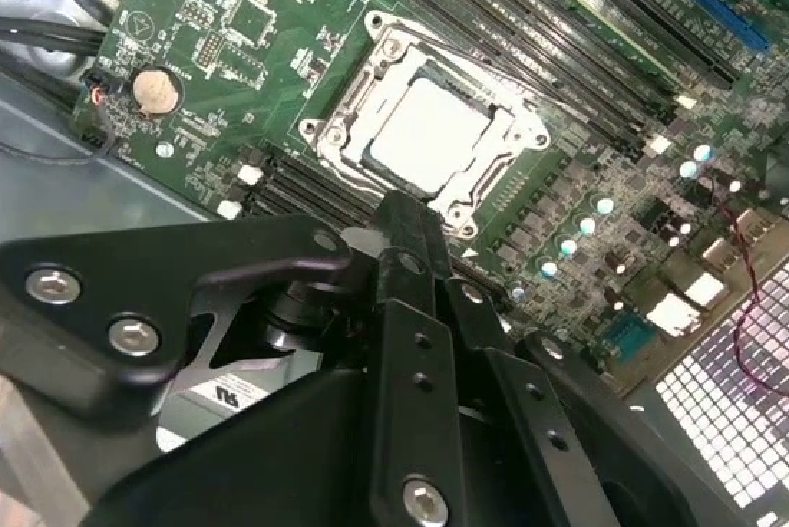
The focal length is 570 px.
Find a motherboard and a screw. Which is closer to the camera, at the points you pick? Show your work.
Motherboard: at (580, 81), depth ≈ 25.7 cm
Screw: at (423, 501), depth ≈ 6.5 cm
Depths: 6.5 < 25.7
Closer to the camera: screw
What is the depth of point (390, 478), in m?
0.065
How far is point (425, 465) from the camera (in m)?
0.069
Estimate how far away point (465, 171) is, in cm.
27.2
